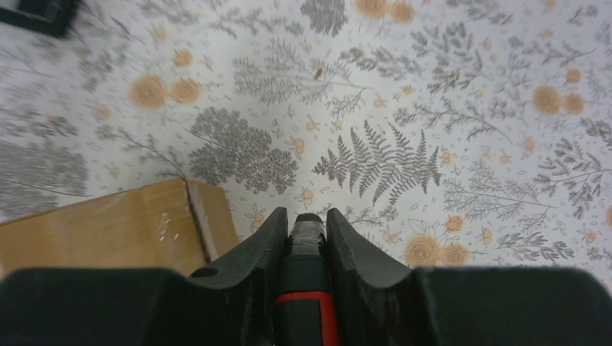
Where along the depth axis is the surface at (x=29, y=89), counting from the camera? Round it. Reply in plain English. 33 cm or so.
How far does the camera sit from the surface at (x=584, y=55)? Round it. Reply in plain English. Roughly 42 cm.
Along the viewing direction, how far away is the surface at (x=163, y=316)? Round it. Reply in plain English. 3 cm or so.
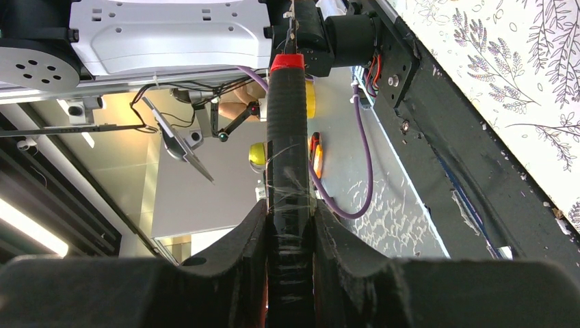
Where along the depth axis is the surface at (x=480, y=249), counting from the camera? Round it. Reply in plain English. 26 cm or so.
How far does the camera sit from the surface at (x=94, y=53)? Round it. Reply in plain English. Roughly 29 cm.
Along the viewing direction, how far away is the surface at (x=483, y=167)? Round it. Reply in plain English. 25 cm or so.
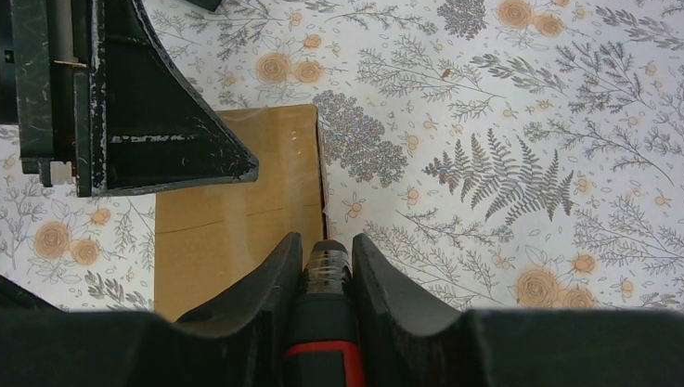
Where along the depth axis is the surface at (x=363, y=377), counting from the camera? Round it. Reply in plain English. 9 cm or so.
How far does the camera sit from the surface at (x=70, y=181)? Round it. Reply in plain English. Roughly 15 cm.
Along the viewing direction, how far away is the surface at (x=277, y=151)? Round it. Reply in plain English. 27 cm or so.
